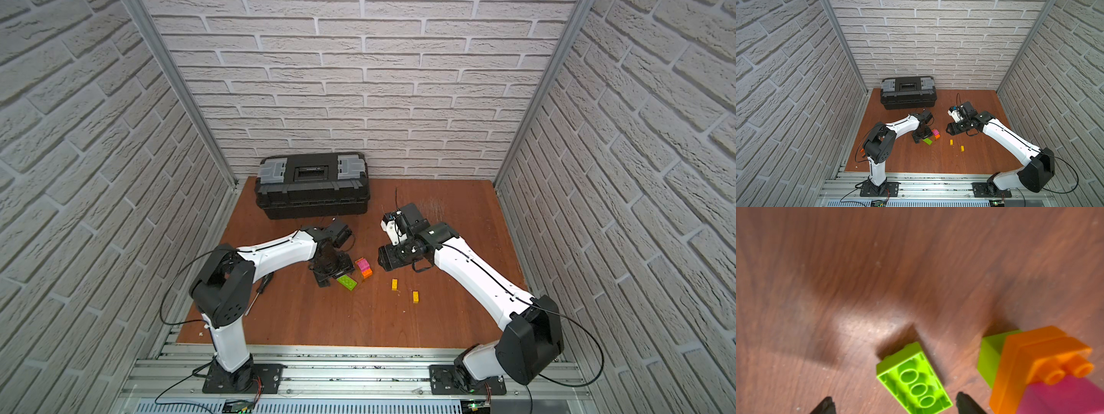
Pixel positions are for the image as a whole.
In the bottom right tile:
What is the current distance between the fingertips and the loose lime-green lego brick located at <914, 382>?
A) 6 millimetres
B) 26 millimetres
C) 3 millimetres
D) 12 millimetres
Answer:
B
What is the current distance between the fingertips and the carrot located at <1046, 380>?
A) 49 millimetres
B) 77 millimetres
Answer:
B
